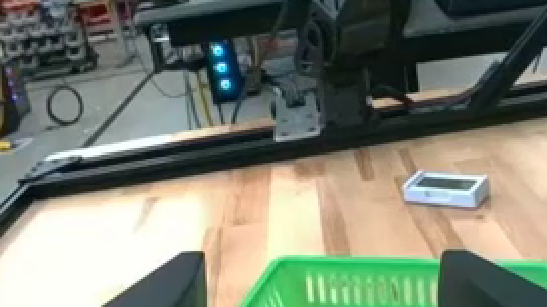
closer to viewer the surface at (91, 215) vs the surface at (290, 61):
surface at (91, 215)
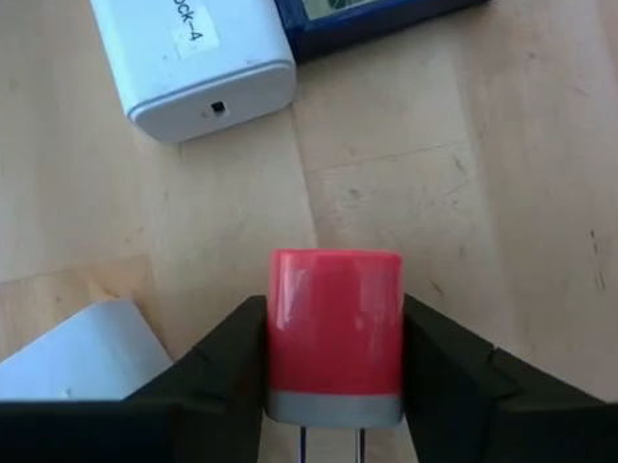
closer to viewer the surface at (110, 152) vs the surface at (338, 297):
surface at (338, 297)
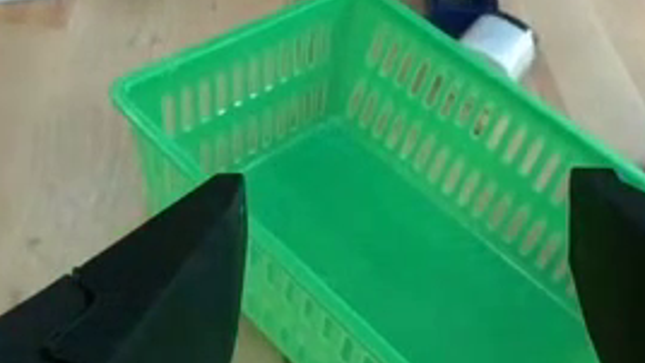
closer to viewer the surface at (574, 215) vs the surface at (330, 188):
surface at (574, 215)
